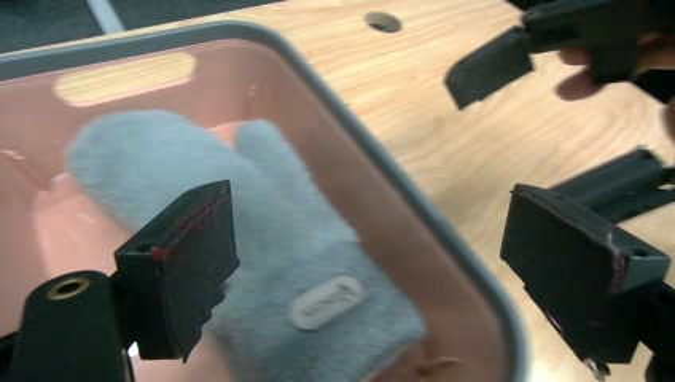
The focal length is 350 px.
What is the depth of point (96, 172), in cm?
18.2
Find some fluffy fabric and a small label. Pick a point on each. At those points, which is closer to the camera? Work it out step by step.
Fluffy fabric: at (144, 155), depth ≈ 18.5 cm
Small label: at (327, 301), depth ≈ 15.6 cm
Comparison: 15.6 < 18.5
Closer: small label
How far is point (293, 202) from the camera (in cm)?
19.6
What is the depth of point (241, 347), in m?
0.147
